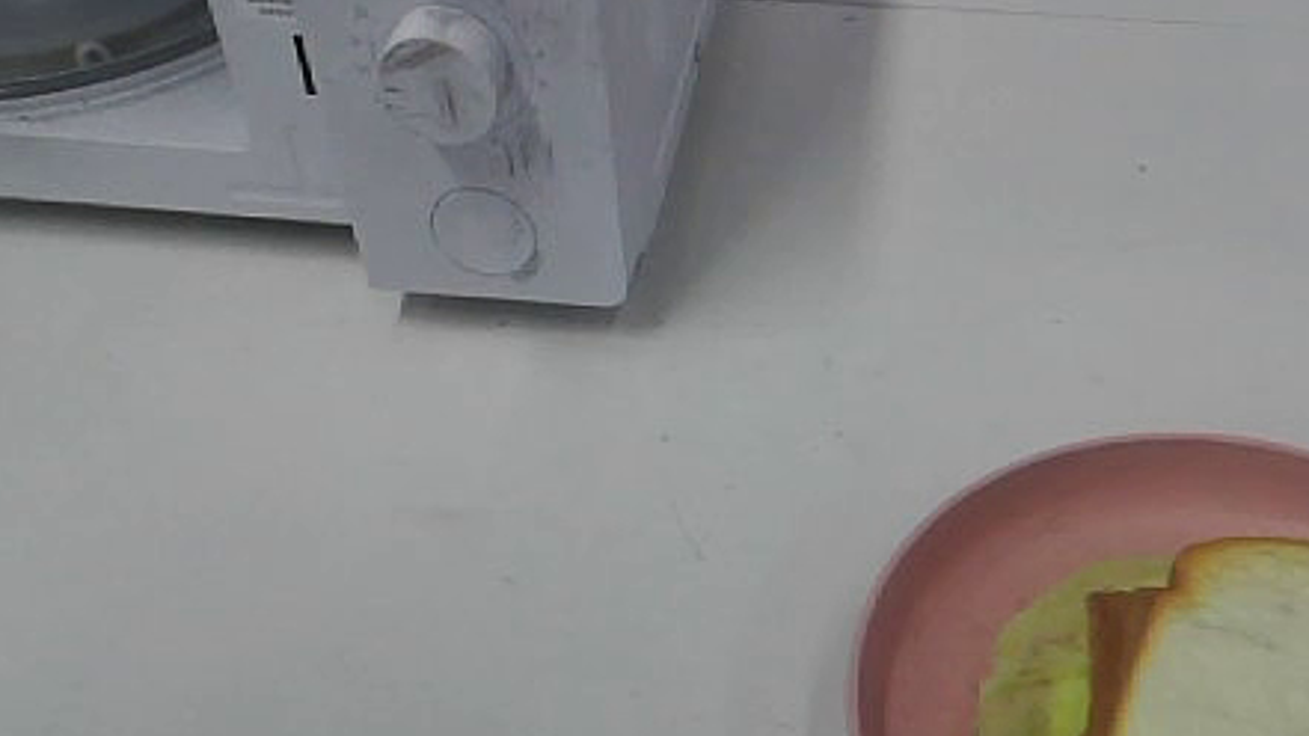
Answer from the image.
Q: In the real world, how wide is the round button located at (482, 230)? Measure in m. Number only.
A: 0.036
